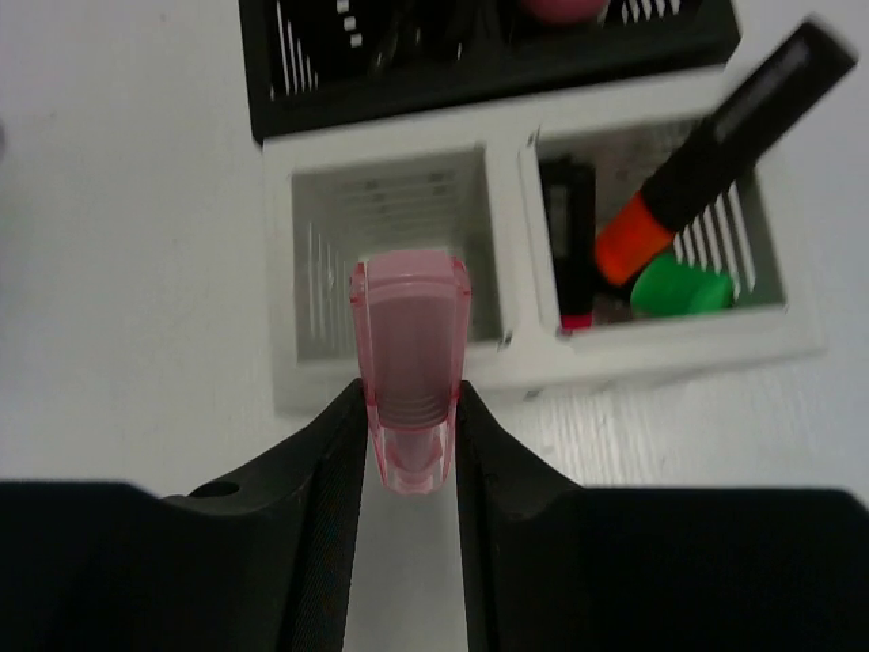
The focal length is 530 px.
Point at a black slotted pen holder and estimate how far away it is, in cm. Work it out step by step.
Location: (489, 88)
Edges: (247, 73), (737, 26)
Apparent span = sqrt((737 - 247)**2 + (73 - 26)**2) = 492 px
Actual span ~ 18.7 cm
Distance from the camera = focal length * actual span / apparent span = 530 * 18.7 / 492 = 20.1 cm
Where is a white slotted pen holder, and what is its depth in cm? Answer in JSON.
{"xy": [279, 272], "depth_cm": 19.7}
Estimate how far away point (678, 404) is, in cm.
29.6
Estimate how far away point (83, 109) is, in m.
0.375
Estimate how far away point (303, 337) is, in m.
0.198
